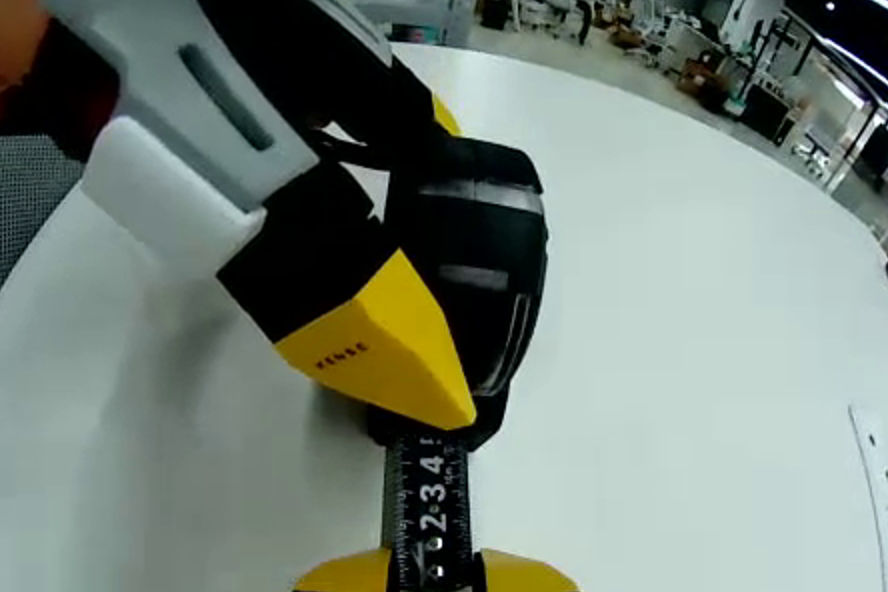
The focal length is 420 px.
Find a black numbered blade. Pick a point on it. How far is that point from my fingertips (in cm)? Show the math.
Where the fingertips would meet: at (451, 545), depth ≈ 12.5 cm
Black numbered blade: at (425, 483), depth ≈ 12.4 cm
Forward = object depth - fingertip depth = 12.4 - 12.5 = -0.1 cm
Right of the fingertips ≈ -0.8 cm
Down from the fingertips ≈ -2.2 cm
Distance = sqrt(forward^2 + right^2 + down^2) = sqrt((-0.1)^2 + (-0.8)^2 + (-2.2)^2) = 2.3 cm
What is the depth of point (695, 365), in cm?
19.1
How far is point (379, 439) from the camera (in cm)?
14.0
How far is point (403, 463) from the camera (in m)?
0.13
